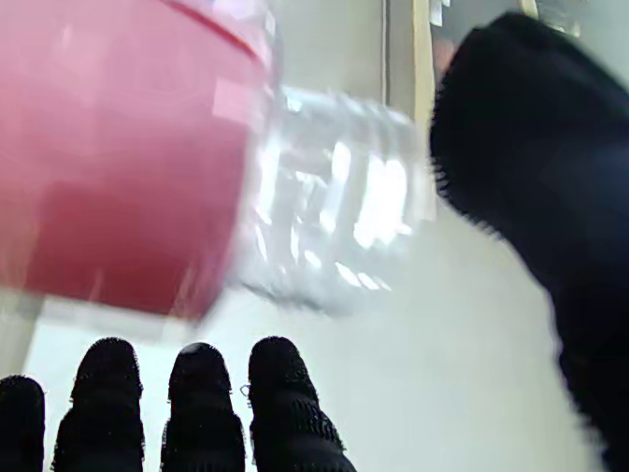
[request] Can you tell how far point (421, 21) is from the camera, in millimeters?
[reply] Maybe 805 mm.
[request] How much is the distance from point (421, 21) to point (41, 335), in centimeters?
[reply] roughly 68.3 cm
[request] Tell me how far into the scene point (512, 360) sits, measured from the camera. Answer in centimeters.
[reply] The camera is 62.6 cm from point (512, 360).
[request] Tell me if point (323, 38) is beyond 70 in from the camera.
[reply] no
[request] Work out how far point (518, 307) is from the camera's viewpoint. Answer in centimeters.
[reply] About 65.4 cm from the camera.
